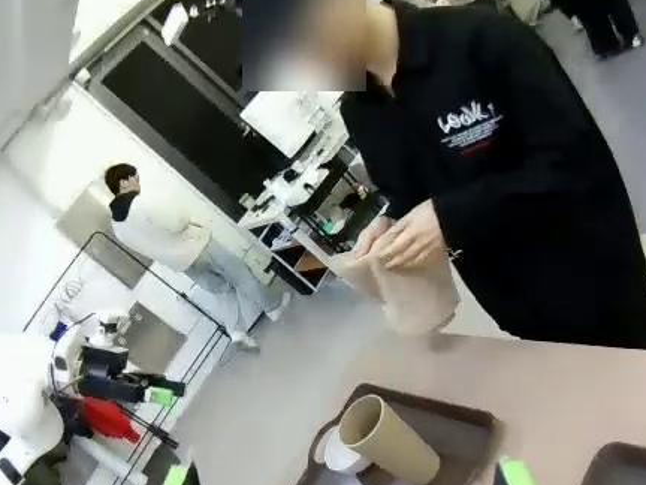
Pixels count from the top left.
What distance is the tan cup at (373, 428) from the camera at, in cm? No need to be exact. Approx. 81 cm.
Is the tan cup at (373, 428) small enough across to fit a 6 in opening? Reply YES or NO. YES.
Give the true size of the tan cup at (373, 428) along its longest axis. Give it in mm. Approx. 169 mm.
